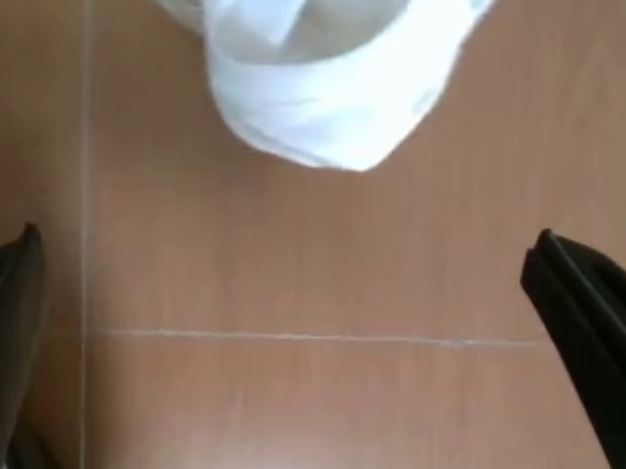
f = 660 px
**From the camera, how far is point x=276, y=278?**
69 centimeters

**Could you tell me how far apart point x=184, y=180 and point x=435, y=276 really are?**
28 centimeters

**Looking at this photo, what's the depth of point x=435, y=276?**
70 centimeters

**What distance separates point x=184, y=180 from the camera?**
69 centimeters

